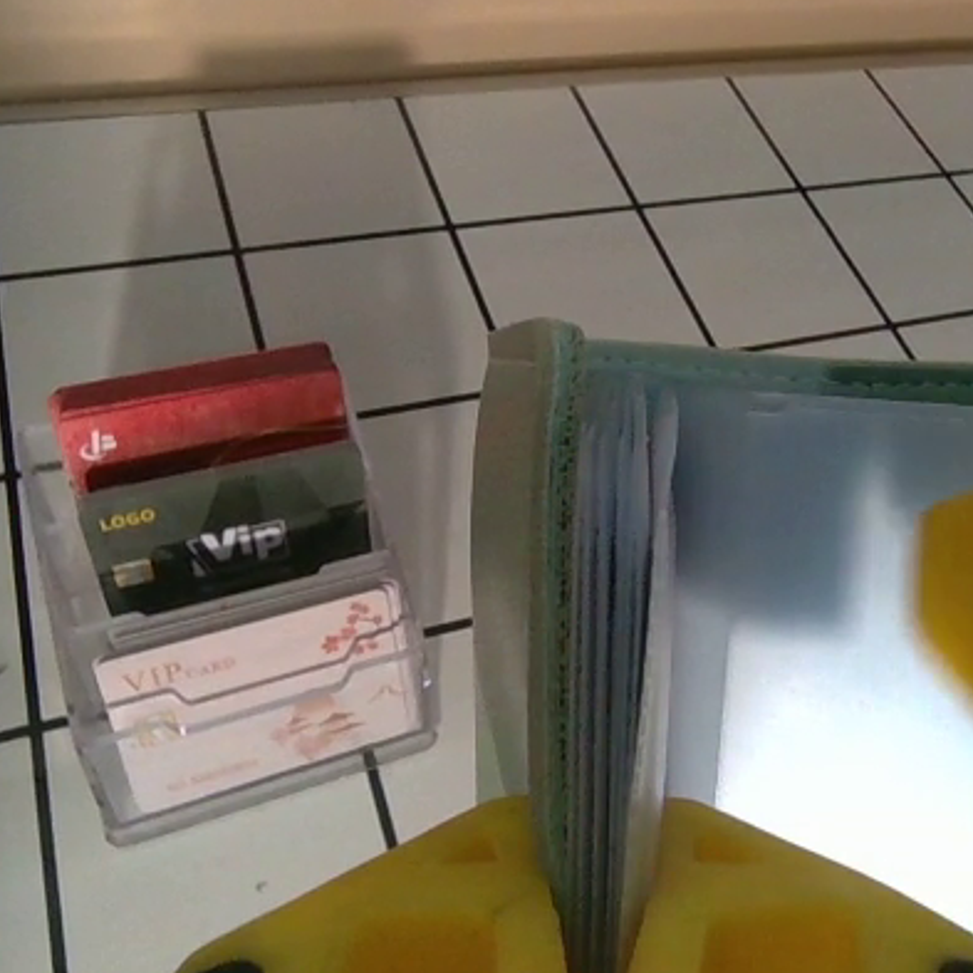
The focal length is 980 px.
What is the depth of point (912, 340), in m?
0.485
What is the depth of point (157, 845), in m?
0.302
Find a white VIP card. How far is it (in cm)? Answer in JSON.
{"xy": [219, 711], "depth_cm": 29.5}
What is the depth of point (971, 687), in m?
0.093
